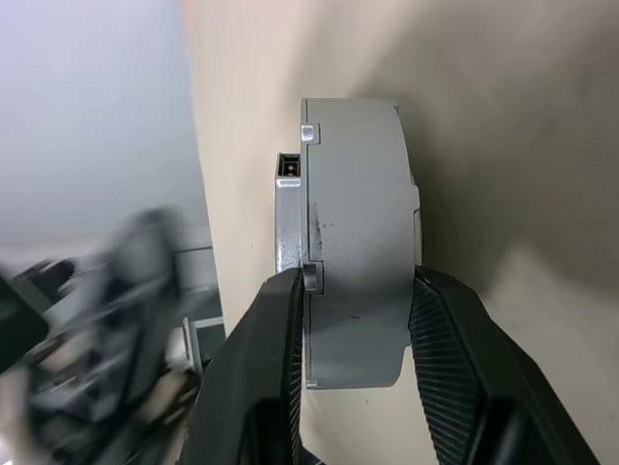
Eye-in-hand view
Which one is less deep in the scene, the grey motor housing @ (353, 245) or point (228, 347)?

point (228, 347)

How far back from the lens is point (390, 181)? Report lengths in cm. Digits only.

9.0

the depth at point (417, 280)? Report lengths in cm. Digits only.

8.4

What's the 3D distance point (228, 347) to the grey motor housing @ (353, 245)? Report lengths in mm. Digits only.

35

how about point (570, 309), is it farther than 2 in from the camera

yes

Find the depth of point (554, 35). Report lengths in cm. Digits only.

8.2

